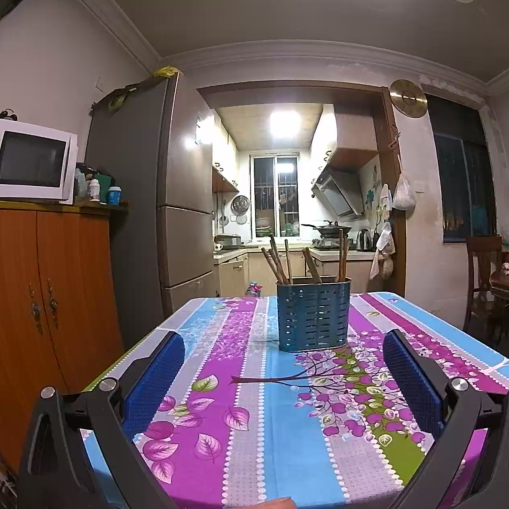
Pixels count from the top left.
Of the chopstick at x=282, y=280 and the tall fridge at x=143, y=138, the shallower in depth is the chopstick.
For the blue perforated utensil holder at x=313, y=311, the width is fourteen centimetres.
